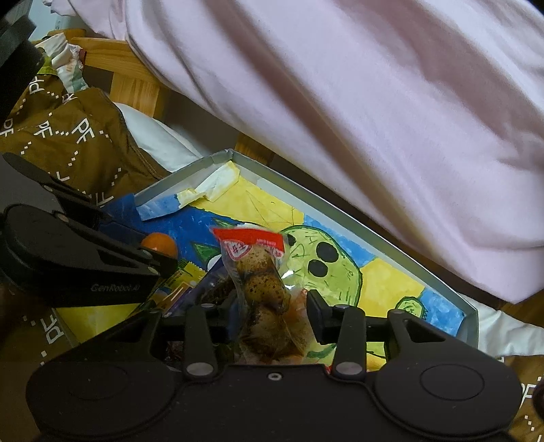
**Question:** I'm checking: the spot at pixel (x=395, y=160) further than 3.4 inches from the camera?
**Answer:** yes

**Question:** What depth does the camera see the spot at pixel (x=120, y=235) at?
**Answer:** 16.5 centimetres

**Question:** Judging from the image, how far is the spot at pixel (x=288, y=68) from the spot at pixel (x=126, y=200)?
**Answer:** 18.6 centimetres

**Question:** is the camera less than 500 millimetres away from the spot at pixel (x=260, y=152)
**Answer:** yes

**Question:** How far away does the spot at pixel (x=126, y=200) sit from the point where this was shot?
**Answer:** 19.8 centimetres

